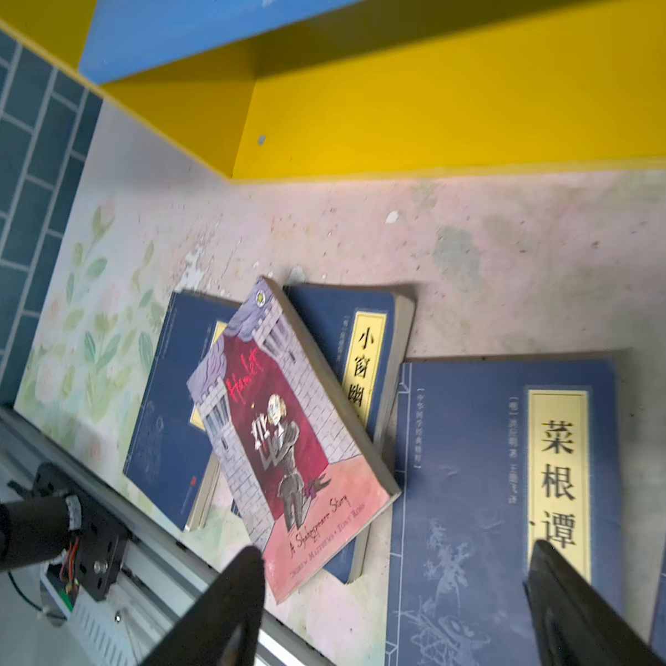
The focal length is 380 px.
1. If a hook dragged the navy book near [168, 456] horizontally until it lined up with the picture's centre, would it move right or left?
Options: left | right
right
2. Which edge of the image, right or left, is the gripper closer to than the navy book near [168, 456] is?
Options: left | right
right
